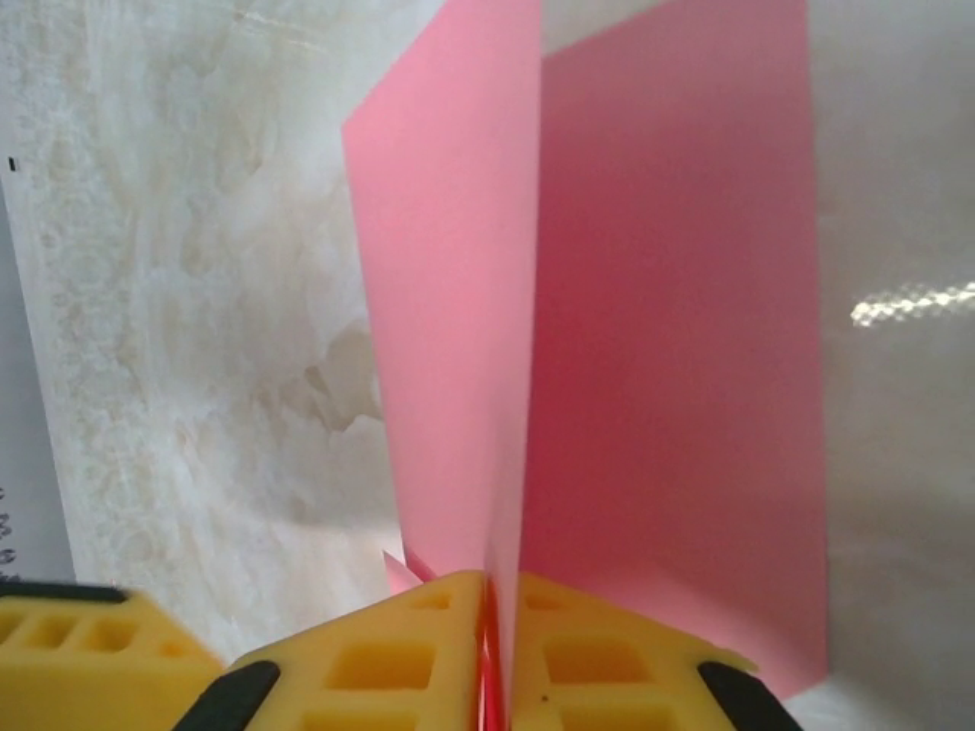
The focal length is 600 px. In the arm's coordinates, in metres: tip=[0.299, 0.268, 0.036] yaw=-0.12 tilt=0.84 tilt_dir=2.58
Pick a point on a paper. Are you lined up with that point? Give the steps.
Paper: at (610, 335)
Spot straight below the gripper: (587, 549)
Error right in the image ~ 0.004 m
Error up in the image ~ 0.040 m
Image right, in the arm's axes = (cos(yaw), sin(yaw)) = (cos(-0.12), sin(-0.12)) = (0.993, -0.120)
Image up, in the arm's axes = (-sin(yaw), cos(yaw)) = (0.120, 0.993)
Move = error right * image right + error up * image up = 0.004 * (0.993, -0.120) + 0.040 * (0.120, 0.993) = (0.009, 0.039) m
Target = tip + move = (0.299, 0.268) + (0.009, 0.039) = (0.308, 0.307) m
Length of the move = sqrt(0.009**2 + 0.039**2) = 0.040 m
Lined up (within 0.02 m)? 0.040 >= 0.02, so no
